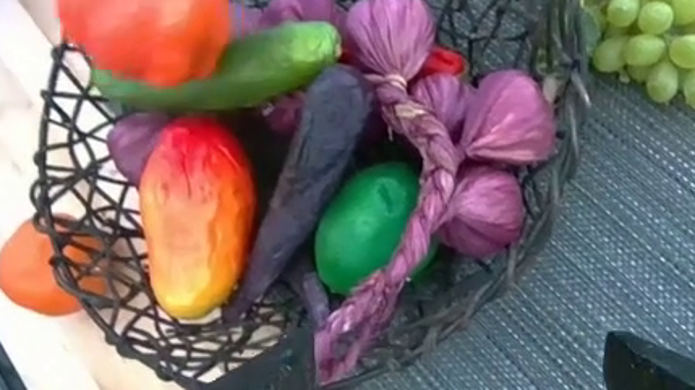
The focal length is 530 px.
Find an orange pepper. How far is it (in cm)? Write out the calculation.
Location: (143, 15)
Edge pixels: (62, 26), (229, 26)
Span in the image = 229 - 62 = 167 px
Real span ~ 8.0 cm
Depth = focal length * real span / span in the image = 530 * 8.0 / 167 = 25.4 cm
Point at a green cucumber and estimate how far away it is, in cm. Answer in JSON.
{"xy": [272, 60], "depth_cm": 27.1}
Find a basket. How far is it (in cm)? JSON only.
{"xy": [528, 39], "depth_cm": 29.0}
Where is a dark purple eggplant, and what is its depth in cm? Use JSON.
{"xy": [337, 96], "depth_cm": 25.4}
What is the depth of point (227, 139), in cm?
30.4
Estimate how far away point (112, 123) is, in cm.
33.7
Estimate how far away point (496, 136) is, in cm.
25.2
